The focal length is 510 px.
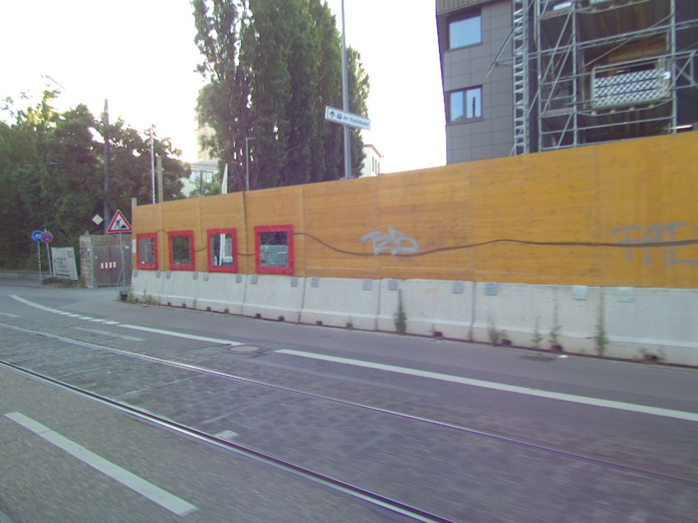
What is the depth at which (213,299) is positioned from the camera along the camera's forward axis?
43.7 ft

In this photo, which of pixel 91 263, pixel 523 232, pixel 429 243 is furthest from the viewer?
pixel 91 263

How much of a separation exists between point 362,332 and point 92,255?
19.9m

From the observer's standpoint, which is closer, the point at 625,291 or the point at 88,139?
the point at 625,291

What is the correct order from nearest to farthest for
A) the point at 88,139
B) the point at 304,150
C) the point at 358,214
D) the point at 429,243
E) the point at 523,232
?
the point at 523,232
the point at 429,243
the point at 358,214
the point at 88,139
the point at 304,150

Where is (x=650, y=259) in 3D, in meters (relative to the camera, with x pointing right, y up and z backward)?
(4.12, 0.02, -7.16)

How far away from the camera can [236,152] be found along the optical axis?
112 feet

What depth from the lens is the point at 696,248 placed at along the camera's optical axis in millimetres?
6850

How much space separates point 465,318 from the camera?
29.1 feet

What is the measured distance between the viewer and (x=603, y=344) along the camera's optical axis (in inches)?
294

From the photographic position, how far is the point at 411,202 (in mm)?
9559

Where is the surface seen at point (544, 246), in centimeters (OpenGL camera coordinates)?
(302, 24, -806)

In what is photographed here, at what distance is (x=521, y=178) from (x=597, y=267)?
1.70 metres

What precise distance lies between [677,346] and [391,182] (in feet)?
17.1

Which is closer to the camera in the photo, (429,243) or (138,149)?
(429,243)

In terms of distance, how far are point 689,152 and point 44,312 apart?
50.4ft

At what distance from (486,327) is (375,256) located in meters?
2.63

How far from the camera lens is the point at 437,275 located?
9.30 m

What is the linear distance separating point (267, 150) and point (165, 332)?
27107 mm

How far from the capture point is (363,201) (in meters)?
10.2

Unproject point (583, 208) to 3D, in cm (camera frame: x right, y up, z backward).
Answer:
(343, 77, -762)

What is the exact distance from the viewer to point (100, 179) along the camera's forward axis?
2780 cm

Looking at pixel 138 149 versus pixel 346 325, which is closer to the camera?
pixel 346 325
